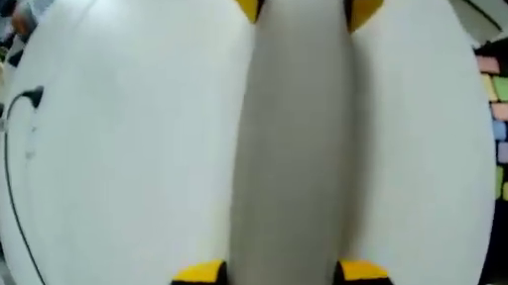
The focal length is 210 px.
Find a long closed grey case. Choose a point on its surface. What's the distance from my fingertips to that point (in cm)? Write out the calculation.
Where the fingertips would meet: pixel (278, 249), depth ≈ 12.4 cm
Long closed grey case: pixel (295, 142), depth ≈ 9.0 cm
Forward = object depth − fingertip depth = 9.0 − 12.4 = -3.4 cm
Right of the fingertips ≈ 0.8 cm
Down from the fingertips ≈ -6.2 cm
Total distance = √(forward² + right² + down²) = √((-3.4)² + 0.8² + (-6.2)²) = 7.1 cm
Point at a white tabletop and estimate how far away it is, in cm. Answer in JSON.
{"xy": [128, 162], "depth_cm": 12.3}
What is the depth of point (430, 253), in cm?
12.0
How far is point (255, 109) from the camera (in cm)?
9.6
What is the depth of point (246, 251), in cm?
9.1
